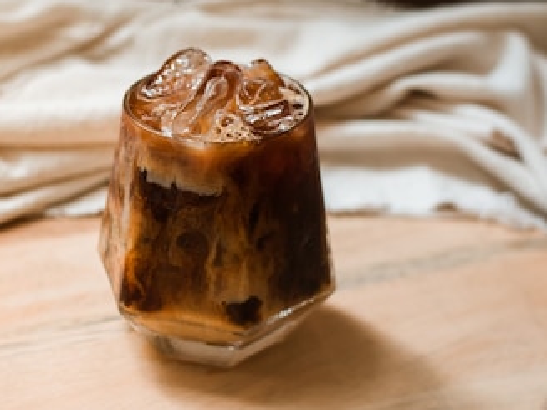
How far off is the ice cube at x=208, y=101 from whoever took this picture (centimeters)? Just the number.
54.0
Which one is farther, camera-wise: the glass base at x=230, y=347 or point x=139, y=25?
point x=139, y=25
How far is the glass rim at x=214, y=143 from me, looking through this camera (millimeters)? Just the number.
520
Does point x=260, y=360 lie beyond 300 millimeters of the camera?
yep
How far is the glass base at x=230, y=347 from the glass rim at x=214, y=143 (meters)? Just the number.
0.088
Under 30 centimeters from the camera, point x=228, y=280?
nope
